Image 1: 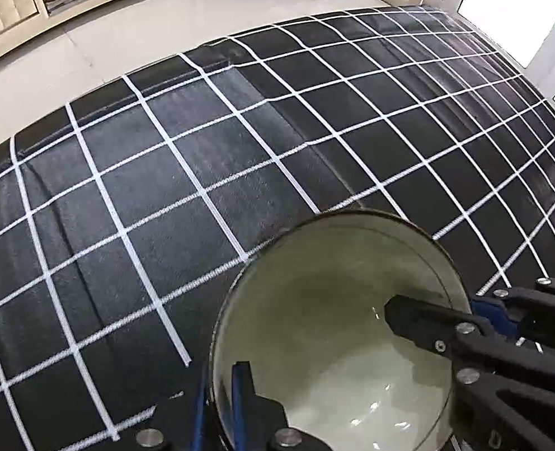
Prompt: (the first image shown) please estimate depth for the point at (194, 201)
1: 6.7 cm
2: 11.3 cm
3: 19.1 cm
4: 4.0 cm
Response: 3

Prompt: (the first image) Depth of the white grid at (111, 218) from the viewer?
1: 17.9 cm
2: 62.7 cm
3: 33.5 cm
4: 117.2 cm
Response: 1

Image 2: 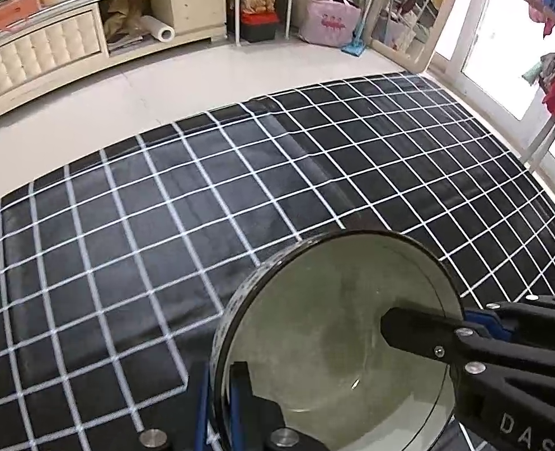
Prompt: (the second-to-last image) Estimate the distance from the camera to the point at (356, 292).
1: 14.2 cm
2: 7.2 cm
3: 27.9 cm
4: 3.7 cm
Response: 1

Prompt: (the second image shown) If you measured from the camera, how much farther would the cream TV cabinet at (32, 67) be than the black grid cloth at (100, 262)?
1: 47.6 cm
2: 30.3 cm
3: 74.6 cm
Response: 3

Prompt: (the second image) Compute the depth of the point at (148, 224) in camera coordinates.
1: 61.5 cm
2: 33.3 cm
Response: 2

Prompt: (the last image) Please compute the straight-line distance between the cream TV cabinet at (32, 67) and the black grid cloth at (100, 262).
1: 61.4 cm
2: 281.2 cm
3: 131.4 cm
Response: 3

